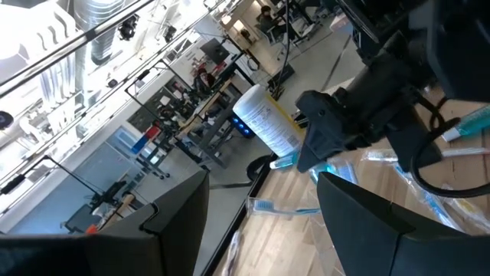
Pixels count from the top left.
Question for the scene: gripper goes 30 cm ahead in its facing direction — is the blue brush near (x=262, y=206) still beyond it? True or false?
false

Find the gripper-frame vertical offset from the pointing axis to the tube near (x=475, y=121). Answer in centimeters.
4.0 down

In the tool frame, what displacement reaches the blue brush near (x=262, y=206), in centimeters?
1.3 right; 15.8 down; 21.0 forward

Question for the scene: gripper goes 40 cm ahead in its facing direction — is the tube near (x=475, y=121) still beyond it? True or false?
false

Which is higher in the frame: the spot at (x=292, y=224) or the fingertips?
the fingertips

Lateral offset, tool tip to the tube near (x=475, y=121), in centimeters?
32.2 right

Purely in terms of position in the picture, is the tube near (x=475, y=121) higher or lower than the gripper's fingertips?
higher

